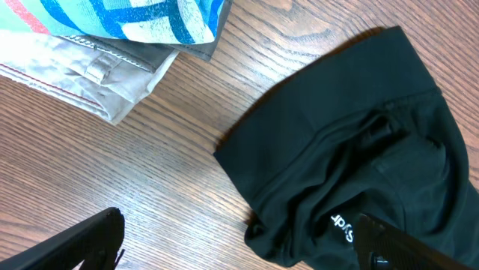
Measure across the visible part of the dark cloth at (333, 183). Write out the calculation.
Real size: about 18.3 cm
Edges: (255, 212), (462, 138)
Size in the image = sqrt((462 - 255)^2 + (212 - 138)^2) = 220 px
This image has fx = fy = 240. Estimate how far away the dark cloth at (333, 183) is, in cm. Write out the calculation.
Distance from the camera = focal length * real size / size in the image = 240 * 18.3 / 220 = 20.0 cm
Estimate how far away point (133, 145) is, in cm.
21.0
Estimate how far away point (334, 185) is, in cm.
20.8
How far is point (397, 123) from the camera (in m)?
0.199
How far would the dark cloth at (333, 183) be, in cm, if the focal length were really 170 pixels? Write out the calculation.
Distance from the camera = focal length * real size / size in the image = 170 * 18.3 / 220 = 14.1 cm
